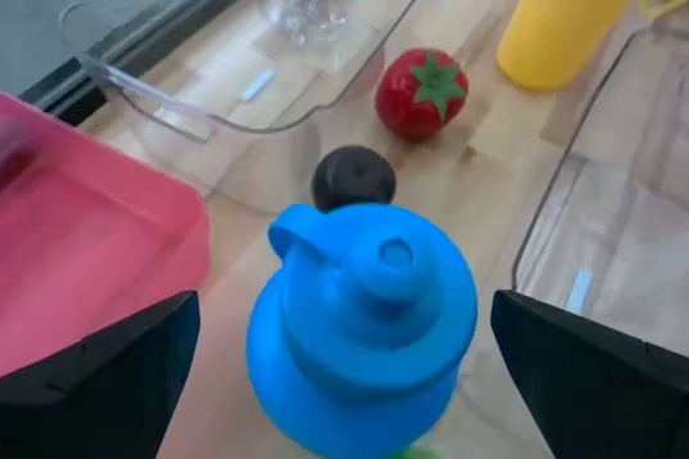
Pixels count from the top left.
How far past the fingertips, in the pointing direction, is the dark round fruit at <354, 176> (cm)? roughly 16.5 cm
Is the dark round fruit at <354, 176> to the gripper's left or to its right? right
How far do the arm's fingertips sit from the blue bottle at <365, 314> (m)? roughly 0.025 m
